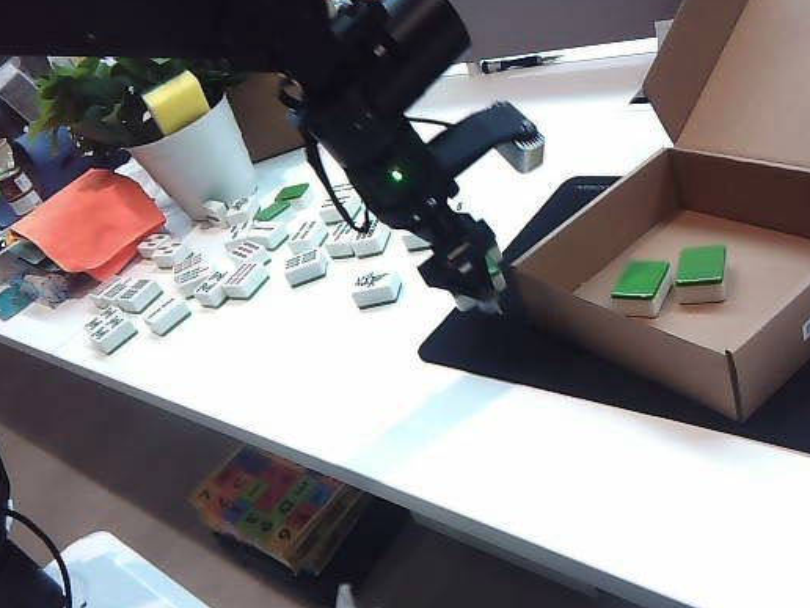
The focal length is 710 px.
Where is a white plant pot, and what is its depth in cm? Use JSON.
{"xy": [200, 162], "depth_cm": 101.7}
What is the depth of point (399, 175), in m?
0.481
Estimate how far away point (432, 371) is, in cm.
60.4
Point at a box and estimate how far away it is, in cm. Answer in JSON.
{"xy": [787, 84], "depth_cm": 55.9}
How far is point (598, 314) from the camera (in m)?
0.499
